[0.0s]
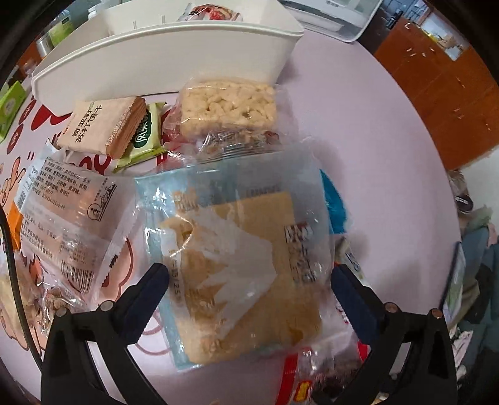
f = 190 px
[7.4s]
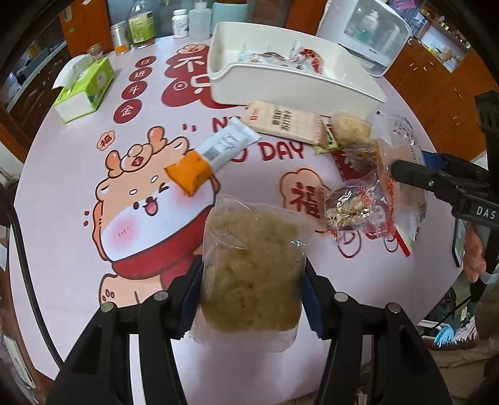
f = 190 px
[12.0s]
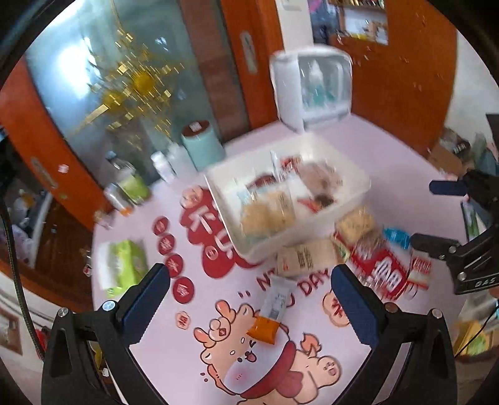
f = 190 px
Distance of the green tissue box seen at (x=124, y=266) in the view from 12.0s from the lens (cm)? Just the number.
35.4
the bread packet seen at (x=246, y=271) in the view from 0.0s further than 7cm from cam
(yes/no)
Yes
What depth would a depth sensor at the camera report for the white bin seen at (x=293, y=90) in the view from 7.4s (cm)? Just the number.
24.5
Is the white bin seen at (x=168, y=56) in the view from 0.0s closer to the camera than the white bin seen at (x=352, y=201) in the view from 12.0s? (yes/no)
Yes
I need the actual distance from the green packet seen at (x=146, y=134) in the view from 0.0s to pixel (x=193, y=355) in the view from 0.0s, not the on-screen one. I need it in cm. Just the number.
16.6
